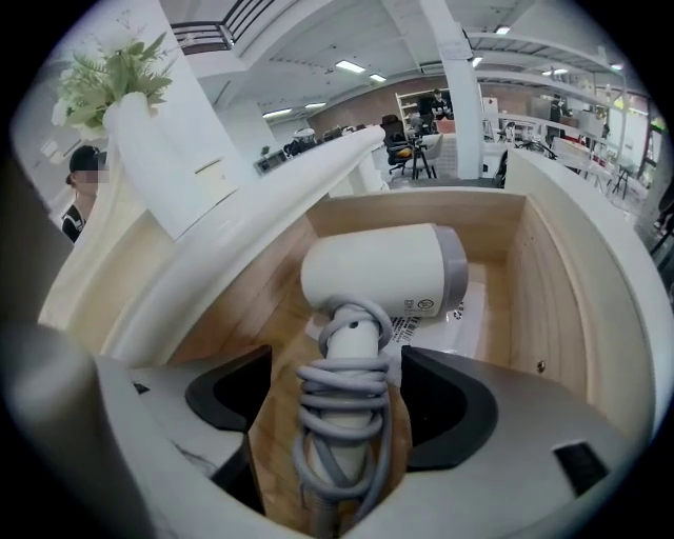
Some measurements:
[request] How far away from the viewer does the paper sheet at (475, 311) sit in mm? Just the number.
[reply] 108
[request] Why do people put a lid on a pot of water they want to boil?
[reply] The lid keeps heat in, so the water boils sooner.
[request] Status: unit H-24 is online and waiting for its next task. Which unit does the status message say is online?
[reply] Unit H-24
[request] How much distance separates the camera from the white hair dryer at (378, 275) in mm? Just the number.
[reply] 101
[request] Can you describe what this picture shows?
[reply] A gripper is reaching into an open wooden drawer that holds a white hair dryer with its grey cord wrapped around the handle, with a large bright room behind it.
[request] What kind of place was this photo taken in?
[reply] It was taken indoors, in a large bright room like an office or workshop.
